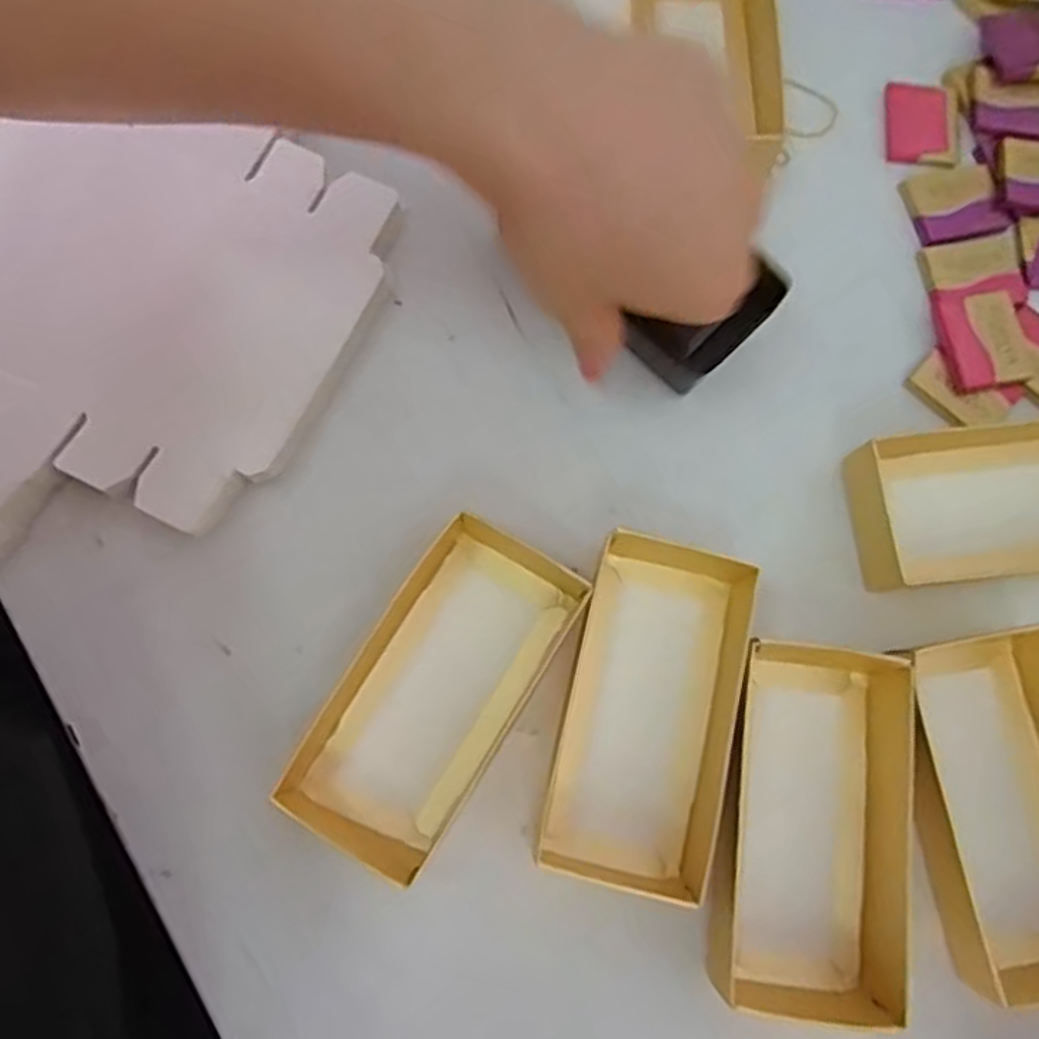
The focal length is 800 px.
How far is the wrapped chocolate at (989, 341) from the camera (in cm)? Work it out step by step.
Edge pixels: (937, 347), (1032, 347)
Real size ≈ 3.9 cm
Size in the image = 1032 - 937 = 95 px
Depth = focal length · real size / size in the image = 800 · 3.9 / 95 = 32.8 cm
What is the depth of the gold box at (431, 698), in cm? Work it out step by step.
Edge pixels: (526, 544), (333, 844)
Real size ≈ 12.8 cm
Size in the image = √((526 - 333)² + (844 - 544)²) = 357 px
Depth = focal length · real size / size in the image = 800 · 12.8 / 357 = 28.7 cm
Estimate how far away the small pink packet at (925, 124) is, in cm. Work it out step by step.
Edge pixels: (920, 84), (921, 164)
Real size ≈ 3.6 cm
Size in the image = √((921 - 920)² + (164 - 84)²) = 80 px
Depth = focal length · real size / size in the image = 800 · 3.6 / 80 = 36.0 cm
